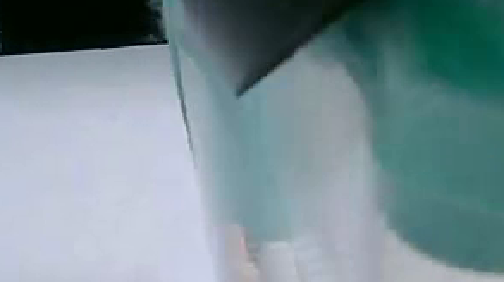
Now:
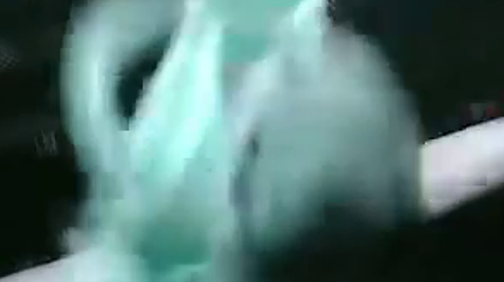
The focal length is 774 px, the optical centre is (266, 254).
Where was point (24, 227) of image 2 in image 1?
[144, 0]
